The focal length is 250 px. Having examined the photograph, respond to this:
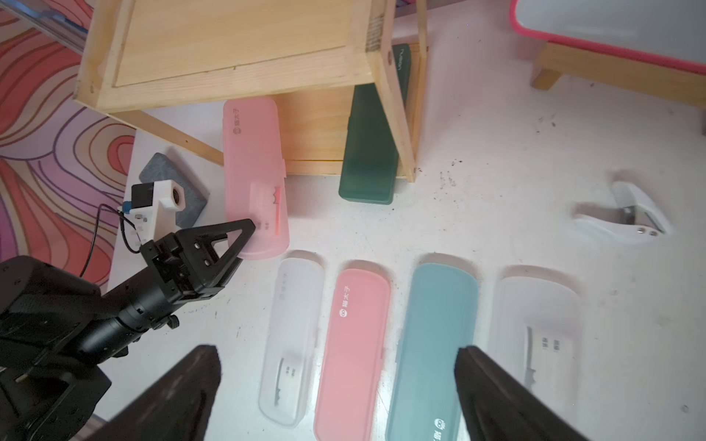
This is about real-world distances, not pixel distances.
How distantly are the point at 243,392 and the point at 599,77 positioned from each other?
1.906 feet

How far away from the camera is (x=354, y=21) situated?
15.0 centimetres

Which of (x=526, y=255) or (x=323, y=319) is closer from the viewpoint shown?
(x=526, y=255)

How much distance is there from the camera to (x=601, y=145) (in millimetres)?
274

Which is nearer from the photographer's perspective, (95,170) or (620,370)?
(620,370)

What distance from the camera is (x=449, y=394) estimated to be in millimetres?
280

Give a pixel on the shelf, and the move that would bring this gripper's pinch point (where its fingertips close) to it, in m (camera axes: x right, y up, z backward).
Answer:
(228, 57), offset (-0.089, 0.170, -0.099)

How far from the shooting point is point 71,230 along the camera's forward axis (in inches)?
20.55

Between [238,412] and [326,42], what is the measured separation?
1.570 feet

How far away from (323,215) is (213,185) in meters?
0.245

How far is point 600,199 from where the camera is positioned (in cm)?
26.8

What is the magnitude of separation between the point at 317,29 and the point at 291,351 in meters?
0.370

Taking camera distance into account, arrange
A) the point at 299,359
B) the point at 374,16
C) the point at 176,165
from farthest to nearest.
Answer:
the point at 176,165
the point at 299,359
the point at 374,16

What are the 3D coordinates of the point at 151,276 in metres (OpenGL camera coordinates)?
(-0.195, -0.054, -0.254)

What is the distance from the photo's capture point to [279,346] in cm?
37.7

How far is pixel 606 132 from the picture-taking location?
0.899 ft

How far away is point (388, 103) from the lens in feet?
0.557

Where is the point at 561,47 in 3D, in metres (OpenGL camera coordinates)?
(0.221, 0.162, -0.247)
